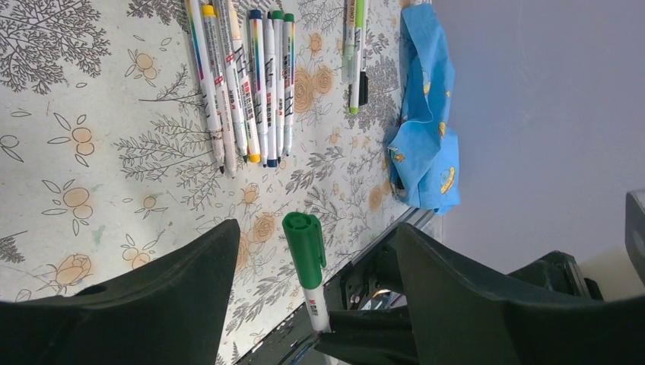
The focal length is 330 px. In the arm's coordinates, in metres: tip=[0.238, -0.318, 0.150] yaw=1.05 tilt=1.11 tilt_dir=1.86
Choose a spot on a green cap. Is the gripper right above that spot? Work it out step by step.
Green cap: pixel (301, 224)
Spot straight below the gripper: (160, 192)
Offset right in the image ≈ -0.019 m (measured parallel to the ground, though from here the point appears right of the landing spot)
Offset up in the image ≈ 0.007 m (measured parallel to the ground, though from here the point appears below the landing spot)
Image right, in the arm's axes = (cos(yaw), sin(yaw)) = (cos(1.05), sin(1.05)) = (0.498, 0.867)
Image up, in the arm's axes = (-sin(yaw), cos(yaw)) = (-0.867, 0.498)
Move = offset right × image right + offset up × image up = -0.019 × (0.498, 0.867) + 0.007 × (-0.867, 0.498) = (-0.016, -0.013) m
Goal = tip + move = (0.238, -0.318) + (-0.016, -0.013) = (0.222, -0.331) m
Distance to move = √((-0.016)² + (-0.013)²) = 0.021 m
Lined up (within 0.02 m)? 0.021 ≥ 0.02, so no
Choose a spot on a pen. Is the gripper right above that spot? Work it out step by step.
Pen: pixel (202, 68)
Spot straight below the gripper: (160, 192)
Offset right in the image ≈ 0.032 m
Offset up in the image ≈ 0.087 m
Image right, in the arm's axes = (cos(yaw), sin(yaw)) = (cos(1.05), sin(1.05)) = (0.498, 0.867)
Image up, in the arm's axes = (-sin(yaw), cos(yaw)) = (-0.867, 0.498)
Move = offset right × image right + offset up × image up = 0.032 × (0.498, 0.867) + 0.087 × (-0.867, 0.498) = (-0.059, 0.071) m
Goal = tip + move = (0.238, -0.318) + (-0.059, 0.071) = (0.179, -0.247) m
Distance to move = √((-0.059)² + 0.071²) = 0.092 m
Lined up (within 0.02 m)? 0.092 ≥ 0.02, so no
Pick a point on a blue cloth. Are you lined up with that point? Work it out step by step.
Blue cloth: pixel (424, 146)
Spot straight below the gripper: (160, 192)
Offset right in the image ≈ 0.385 m
Offset up in the image ≈ 0.019 m
Image right, in the arm's axes = (cos(yaw), sin(yaw)) = (cos(1.05), sin(1.05)) = (0.498, 0.867)
Image up, in the arm's axes = (-sin(yaw), cos(yaw)) = (-0.867, 0.498)
Move = offset right × image right + offset up × image up = 0.385 × (0.498, 0.867) + 0.019 × (-0.867, 0.498) = (0.175, 0.343) m
Goal = tip + move = (0.238, -0.318) + (0.175, 0.343) = (0.413, 0.025) m
Distance to move = √(0.175² + 0.343²) = 0.385 m
Lined up (within 0.02 m)? 0.385 ≥ 0.02, so no
